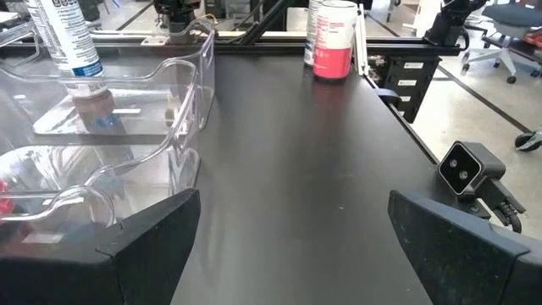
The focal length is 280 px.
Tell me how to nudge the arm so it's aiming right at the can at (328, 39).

Right 0.081 m, up 0.082 m

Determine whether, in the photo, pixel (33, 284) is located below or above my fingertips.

Below

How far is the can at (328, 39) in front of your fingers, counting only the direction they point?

0.409 m

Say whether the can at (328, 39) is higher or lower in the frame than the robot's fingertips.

Higher

